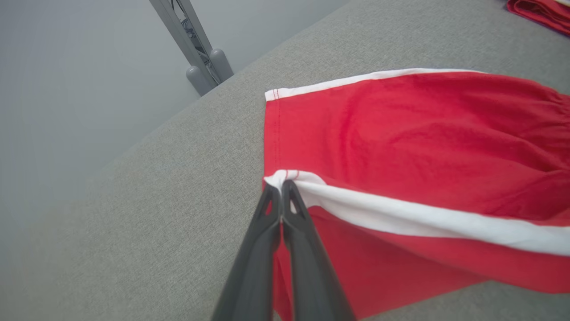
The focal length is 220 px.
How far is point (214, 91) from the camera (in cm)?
32.4
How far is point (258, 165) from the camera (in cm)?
23.9
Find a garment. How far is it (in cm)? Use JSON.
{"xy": [422, 152], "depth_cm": 20.1}
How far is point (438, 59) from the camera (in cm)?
25.7
